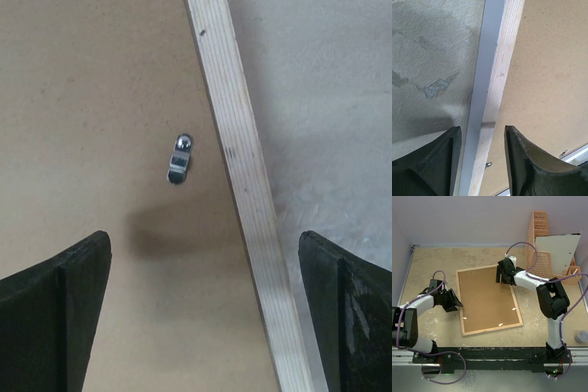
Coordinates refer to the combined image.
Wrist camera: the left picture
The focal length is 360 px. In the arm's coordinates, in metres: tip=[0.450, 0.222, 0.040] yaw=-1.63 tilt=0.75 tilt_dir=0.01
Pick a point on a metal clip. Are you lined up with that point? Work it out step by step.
Metal clip: pixel (180, 158)
Where the gripper would land if it went straight down: (208, 226)
Gap right in the image ≈ -0.013 m
Gap up in the image ≈ 0.033 m
Image right, in the arm's axes = (cos(yaw), sin(yaw)) = (cos(-1.63), sin(-1.63)) = (-0.059, -0.998)
Image up, in the arm's axes = (-sin(yaw), cos(yaw)) = (0.998, -0.059)
Move = gap right * image right + gap up * image up = -0.013 * (-0.059, -0.998) + 0.033 * (0.998, -0.059) = (0.034, 0.011) m
Goal = tip + move = (0.450, 0.222) + (0.034, 0.011) = (0.484, 0.233) m
Distance to move = sqrt(0.034^2 + 0.011^2) = 0.036 m
Lined up (within 0.02 m)? 0.036 >= 0.02, so no
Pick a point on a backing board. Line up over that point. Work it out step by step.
Backing board: pixel (19, 122)
Where the gripper would land if it went straight down: (208, 226)
Gap right in the image ≈ -0.090 m
Gap up in the image ≈ 0.050 m
Image right, in the arm's axes = (cos(yaw), sin(yaw)) = (cos(-1.63), sin(-1.63)) = (-0.059, -0.998)
Image up, in the arm's axes = (-sin(yaw), cos(yaw)) = (0.998, -0.059)
Move = gap right * image right + gap up * image up = -0.090 * (-0.059, -0.998) + 0.050 * (0.998, -0.059) = (0.055, 0.087) m
Goal = tip + move = (0.450, 0.222) + (0.055, 0.087) = (0.505, 0.309) m
Distance to move = sqrt(0.055^2 + 0.087^2) = 0.103 m
Lined up already (within 0.02 m)? 0.103 >= 0.02, so no
